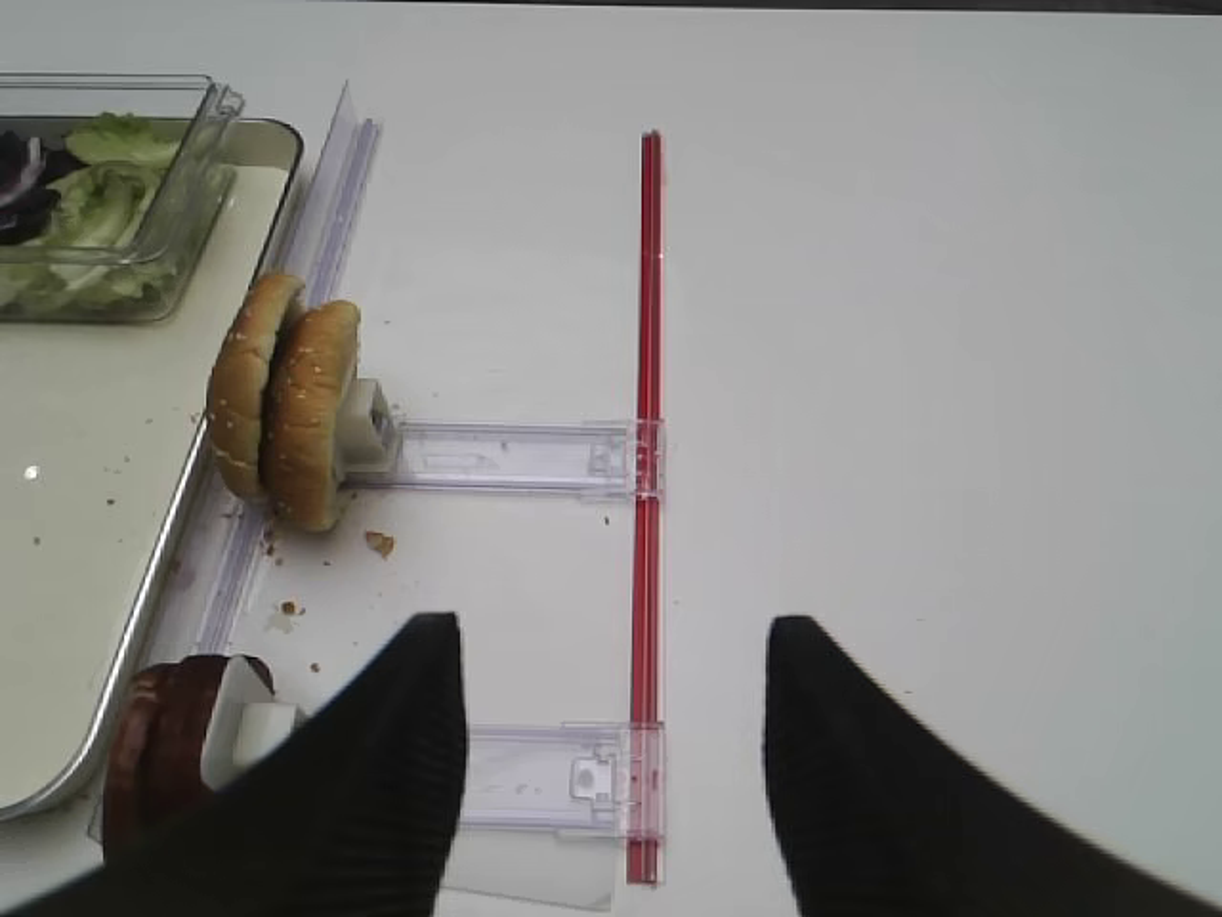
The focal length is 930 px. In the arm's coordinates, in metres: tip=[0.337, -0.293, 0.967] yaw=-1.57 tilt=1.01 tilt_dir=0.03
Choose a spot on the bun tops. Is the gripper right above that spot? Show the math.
Bun tops: pixel (289, 402)
Spot straight below the gripper: below the picture
Gap right in the picture ≈ -0.121 m
Gap up in the picture ≈ 0.159 m
Picture right, in the arm's axes = (cos(yaw), sin(yaw)) = (cos(-1.57), sin(-1.57)) = (0.001, -1.000)
Picture up, in the arm's axes = (-sin(yaw), cos(yaw)) = (1.000, 0.001)
Move = gap right × picture right + gap up × picture up = -0.121 × (0.001, -1.000) + 0.159 × (1.000, 0.001) = (0.159, 0.121) m
Target = tip + move = (0.337, -0.293) + (0.159, 0.121) = (0.496, -0.172) m
Length of the move = √(0.159² + 0.121²) = 0.200 m
Lined up (within 0.02 m)? 0.200 ≥ 0.02, so no
